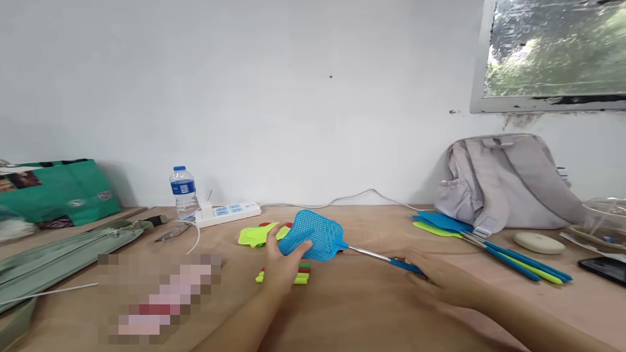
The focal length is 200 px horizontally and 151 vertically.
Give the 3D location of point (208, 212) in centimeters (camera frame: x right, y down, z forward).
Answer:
(-32.2, 14.5, 62.7)

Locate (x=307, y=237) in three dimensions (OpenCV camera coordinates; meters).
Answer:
(-0.010, 0.144, 0.367)

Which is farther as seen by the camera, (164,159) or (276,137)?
(164,159)

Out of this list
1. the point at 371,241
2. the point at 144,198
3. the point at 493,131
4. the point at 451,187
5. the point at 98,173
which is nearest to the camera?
the point at 371,241

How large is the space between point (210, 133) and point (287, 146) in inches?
11.45

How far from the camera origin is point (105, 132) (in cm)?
75.0

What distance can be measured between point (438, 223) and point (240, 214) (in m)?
0.60

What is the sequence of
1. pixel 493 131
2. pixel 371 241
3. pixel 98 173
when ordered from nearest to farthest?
1. pixel 371 241
2. pixel 493 131
3. pixel 98 173

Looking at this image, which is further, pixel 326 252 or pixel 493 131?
pixel 493 131

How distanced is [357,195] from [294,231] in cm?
42.6

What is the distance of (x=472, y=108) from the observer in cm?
65.7

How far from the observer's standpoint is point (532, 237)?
471 mm

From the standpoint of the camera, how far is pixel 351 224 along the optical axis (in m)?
0.60

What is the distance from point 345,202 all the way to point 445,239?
332 mm

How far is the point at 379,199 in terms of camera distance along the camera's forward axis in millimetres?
742

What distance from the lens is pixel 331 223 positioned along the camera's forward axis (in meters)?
0.39

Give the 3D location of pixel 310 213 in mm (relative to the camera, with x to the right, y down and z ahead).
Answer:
(-5, 95, 399)

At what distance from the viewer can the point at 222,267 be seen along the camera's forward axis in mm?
452

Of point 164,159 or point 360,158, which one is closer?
point 360,158

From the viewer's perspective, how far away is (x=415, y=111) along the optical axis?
63.3 centimetres

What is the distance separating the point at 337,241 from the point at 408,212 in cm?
40.7

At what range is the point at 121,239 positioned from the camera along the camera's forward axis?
20.96 inches

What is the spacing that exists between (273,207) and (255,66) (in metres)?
0.63
